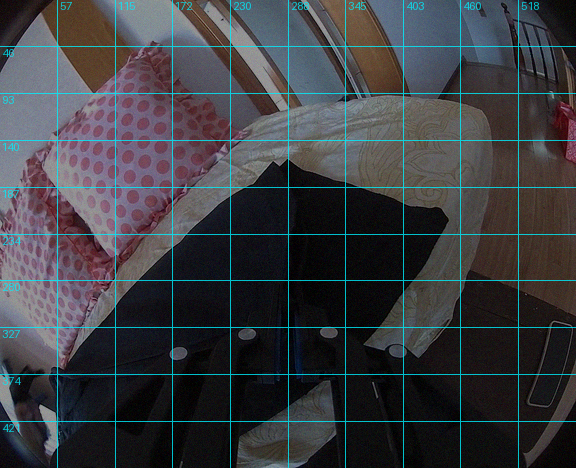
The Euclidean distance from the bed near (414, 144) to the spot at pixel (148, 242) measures 43.0 centimeters.
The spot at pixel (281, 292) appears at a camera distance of 10.3 centimeters.
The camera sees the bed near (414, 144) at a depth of 15.4 centimeters.
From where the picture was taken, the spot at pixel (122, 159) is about 33.3 centimeters away.
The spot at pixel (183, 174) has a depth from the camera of 39.9 centimeters.
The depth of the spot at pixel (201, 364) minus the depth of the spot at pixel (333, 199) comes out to -8.7 centimeters.
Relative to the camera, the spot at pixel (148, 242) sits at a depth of 35.8 centimeters.
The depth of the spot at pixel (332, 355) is 6.7 centimeters.
